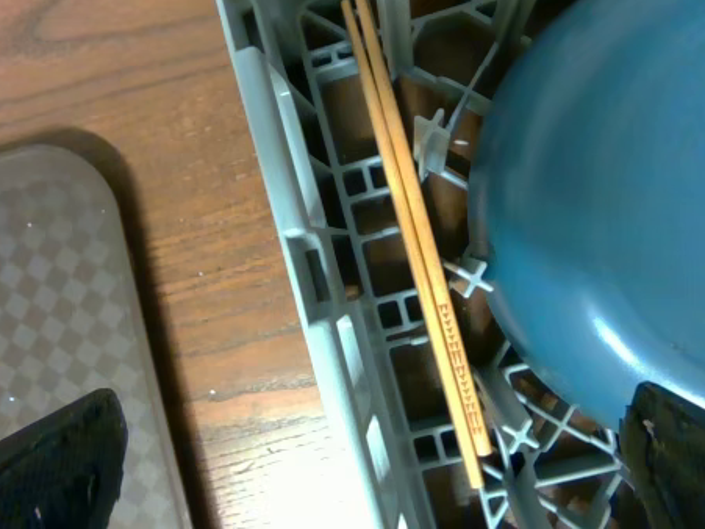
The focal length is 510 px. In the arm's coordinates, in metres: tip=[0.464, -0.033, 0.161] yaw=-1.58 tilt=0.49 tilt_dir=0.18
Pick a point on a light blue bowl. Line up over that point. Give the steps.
Light blue bowl: at (671, 171)
Where the gripper would land: (398, 334)
Gap right in the image ≈ 0.087 m
Gap up in the image ≈ 0.061 m
Image right, in the arm's axes = (cos(yaw), sin(yaw)) = (cos(-1.58), sin(-1.58)) = (-0.009, -1.000)
Image up, in the arm's axes = (-sin(yaw), cos(yaw)) = (1.000, -0.009)
Move = gap right × image right + gap up × image up = 0.087 × (-0.009, -1.000) + 0.061 × (1.000, -0.009) = (0.060, -0.088) m
Target = tip + move = (0.464, -0.033) + (0.060, -0.088) = (0.524, -0.121) m
Length of the move = √(0.060² + (-0.088)²) = 0.107 m
Lined up before the move (within 0.02 m)? 0.107 ≥ 0.02, so no
